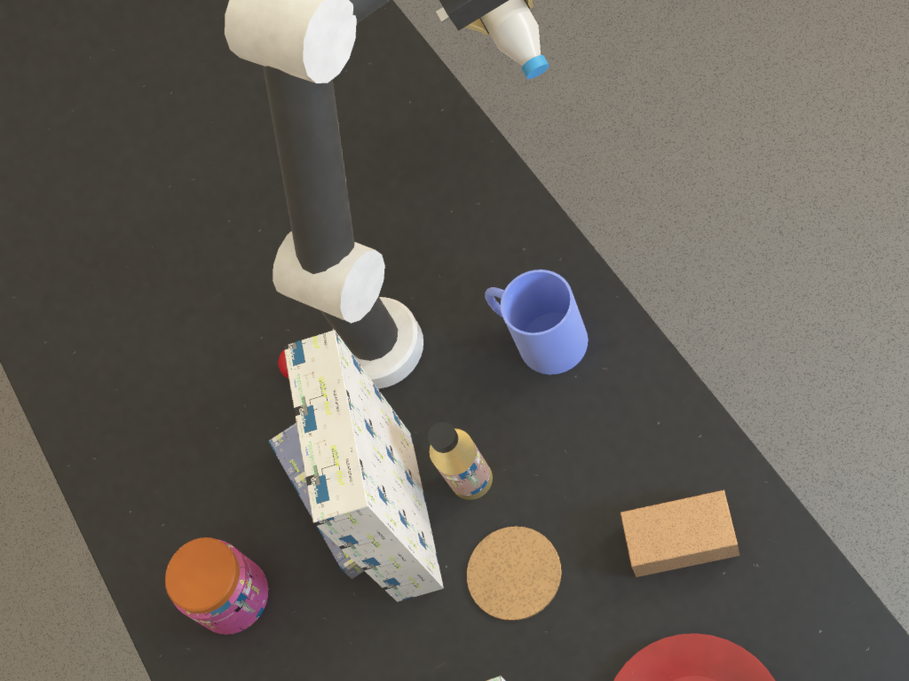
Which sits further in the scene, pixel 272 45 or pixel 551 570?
pixel 551 570

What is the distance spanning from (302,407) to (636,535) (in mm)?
382

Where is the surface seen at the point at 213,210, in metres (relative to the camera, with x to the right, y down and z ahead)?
(-0.317, -0.171, 1.809)

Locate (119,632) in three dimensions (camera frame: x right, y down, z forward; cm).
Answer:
(-60.9, 53.1, 249.5)

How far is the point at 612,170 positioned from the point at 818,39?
1.572 feet

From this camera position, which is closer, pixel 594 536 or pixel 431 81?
pixel 594 536

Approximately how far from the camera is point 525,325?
1.613 m

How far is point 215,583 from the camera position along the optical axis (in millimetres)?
1471

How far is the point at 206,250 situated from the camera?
178.4cm

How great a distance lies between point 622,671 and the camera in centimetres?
140.2

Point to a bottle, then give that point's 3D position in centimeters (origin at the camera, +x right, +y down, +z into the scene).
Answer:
(517, 35), at (7.3, -35.5, 160.0)

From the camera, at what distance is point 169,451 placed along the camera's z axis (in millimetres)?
1667

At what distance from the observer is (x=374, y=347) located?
5.200ft

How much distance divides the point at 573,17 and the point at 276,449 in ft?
5.111

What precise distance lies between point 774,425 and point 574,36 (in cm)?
94.9

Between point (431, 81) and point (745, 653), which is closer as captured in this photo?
point (745, 653)

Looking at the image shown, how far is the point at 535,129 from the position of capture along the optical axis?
9.023ft

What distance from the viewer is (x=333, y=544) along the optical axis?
59.79 inches
